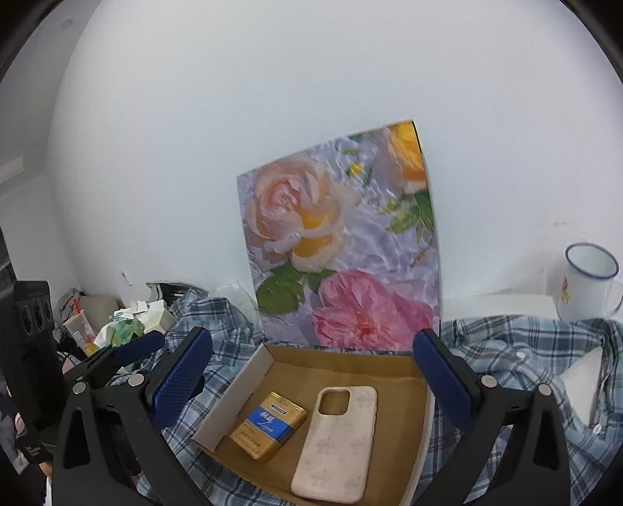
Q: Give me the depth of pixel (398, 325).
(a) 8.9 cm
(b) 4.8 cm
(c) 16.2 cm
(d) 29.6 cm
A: (d)
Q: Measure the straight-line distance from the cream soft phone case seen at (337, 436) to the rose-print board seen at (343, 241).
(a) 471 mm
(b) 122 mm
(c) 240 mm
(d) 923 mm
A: (c)
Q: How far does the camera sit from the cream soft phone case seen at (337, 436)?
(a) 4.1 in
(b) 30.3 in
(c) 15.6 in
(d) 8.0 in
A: (d)
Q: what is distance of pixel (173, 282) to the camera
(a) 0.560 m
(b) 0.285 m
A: (a)
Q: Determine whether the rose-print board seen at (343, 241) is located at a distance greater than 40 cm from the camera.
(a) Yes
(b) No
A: (b)
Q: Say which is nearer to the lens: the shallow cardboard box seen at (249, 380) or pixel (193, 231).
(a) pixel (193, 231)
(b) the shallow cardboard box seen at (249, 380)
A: (b)
